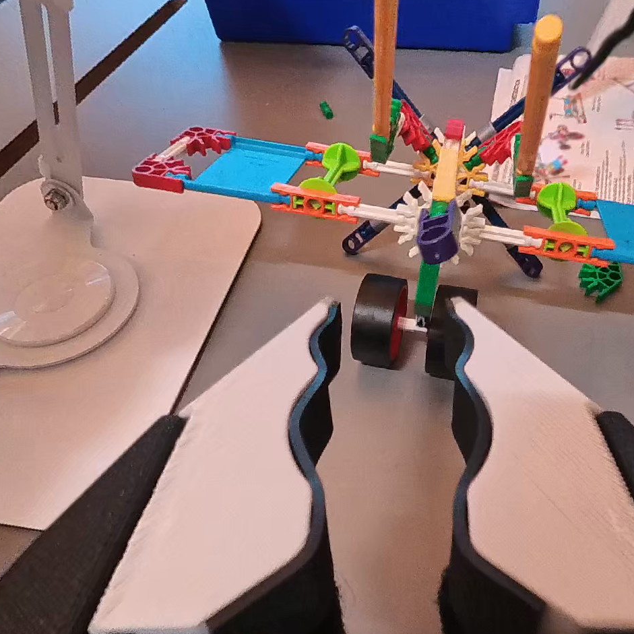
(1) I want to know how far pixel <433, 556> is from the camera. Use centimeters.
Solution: 20.6 centimeters
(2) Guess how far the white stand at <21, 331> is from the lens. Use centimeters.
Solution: 29.9 centimeters
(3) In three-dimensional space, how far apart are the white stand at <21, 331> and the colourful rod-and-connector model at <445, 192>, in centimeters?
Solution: 23.8 centimeters
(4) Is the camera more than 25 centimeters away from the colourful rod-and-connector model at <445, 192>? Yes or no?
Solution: no
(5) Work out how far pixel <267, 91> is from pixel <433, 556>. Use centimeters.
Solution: 39.3 centimeters
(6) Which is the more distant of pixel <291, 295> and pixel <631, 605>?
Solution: pixel <291, 295>
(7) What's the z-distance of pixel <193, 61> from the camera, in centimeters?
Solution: 51.7 centimeters
